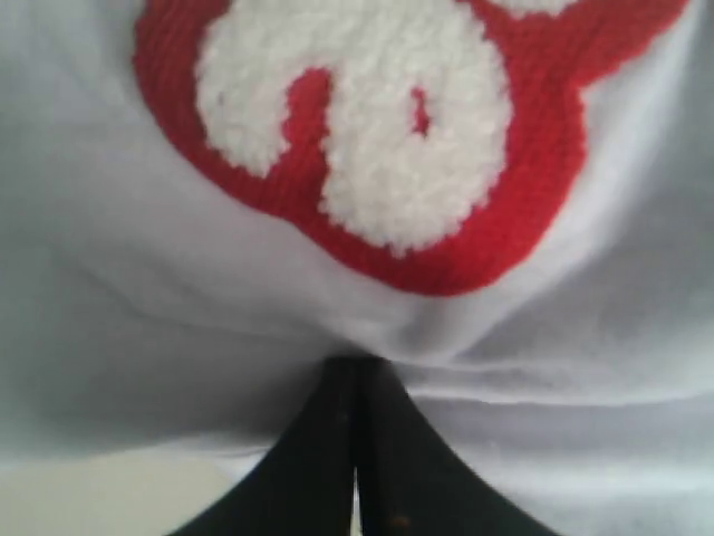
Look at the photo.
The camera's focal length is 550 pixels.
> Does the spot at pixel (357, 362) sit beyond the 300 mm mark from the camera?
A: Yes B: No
B
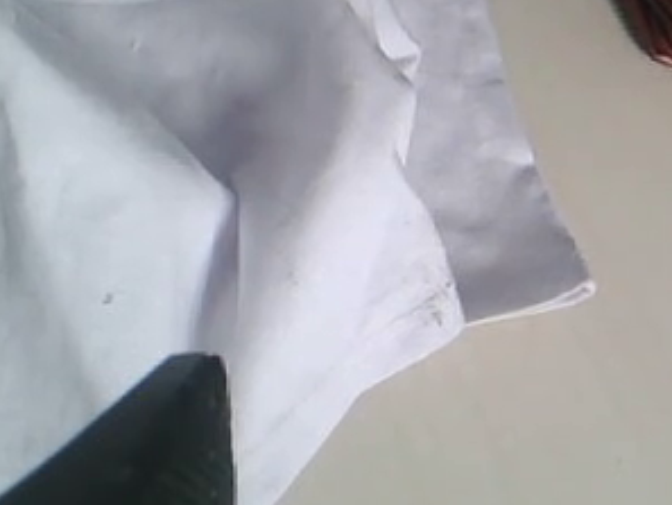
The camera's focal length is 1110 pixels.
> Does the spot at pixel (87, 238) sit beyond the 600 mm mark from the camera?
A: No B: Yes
A
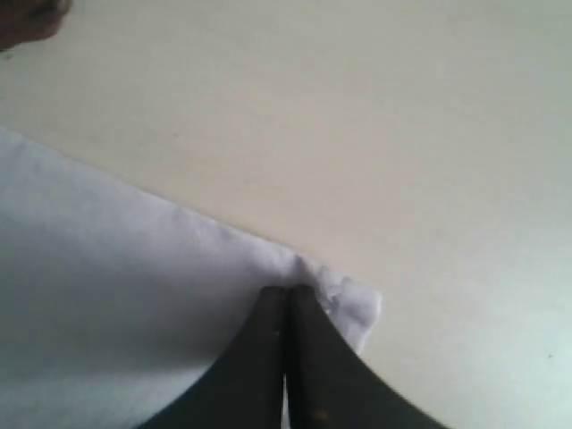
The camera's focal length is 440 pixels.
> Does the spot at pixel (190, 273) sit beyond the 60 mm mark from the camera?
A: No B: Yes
B
